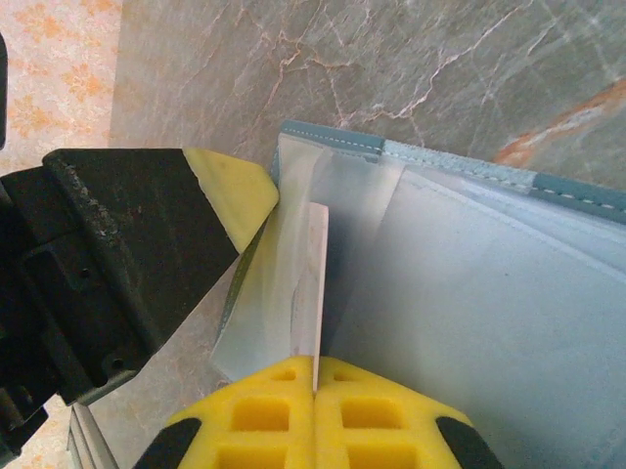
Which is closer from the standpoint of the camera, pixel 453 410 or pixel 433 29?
pixel 453 410

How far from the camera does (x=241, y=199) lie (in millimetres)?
121

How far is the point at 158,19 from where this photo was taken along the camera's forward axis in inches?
13.72

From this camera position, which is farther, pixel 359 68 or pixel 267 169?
pixel 267 169

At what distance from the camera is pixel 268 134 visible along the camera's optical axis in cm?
16.1

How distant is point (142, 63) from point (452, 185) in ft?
1.326

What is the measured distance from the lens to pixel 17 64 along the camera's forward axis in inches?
20.98

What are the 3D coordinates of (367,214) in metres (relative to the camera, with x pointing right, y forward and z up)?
(0.014, 0.108, 0.005)

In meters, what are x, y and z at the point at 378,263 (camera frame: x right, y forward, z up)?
(0.017, 0.103, -0.009)

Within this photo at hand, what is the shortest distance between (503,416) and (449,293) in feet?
0.085

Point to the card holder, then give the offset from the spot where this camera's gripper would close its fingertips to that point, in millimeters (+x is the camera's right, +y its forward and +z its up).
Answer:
(489, 293), offset (35, -16, 22)

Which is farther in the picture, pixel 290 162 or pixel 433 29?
pixel 290 162

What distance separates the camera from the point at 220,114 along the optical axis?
0.206 meters

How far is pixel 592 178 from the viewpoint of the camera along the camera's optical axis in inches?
2.62

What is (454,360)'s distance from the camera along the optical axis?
0.083m

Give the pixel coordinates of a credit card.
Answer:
[315,283]

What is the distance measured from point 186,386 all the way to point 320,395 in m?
0.163

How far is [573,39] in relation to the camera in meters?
0.071

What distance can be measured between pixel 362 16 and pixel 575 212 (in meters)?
0.090
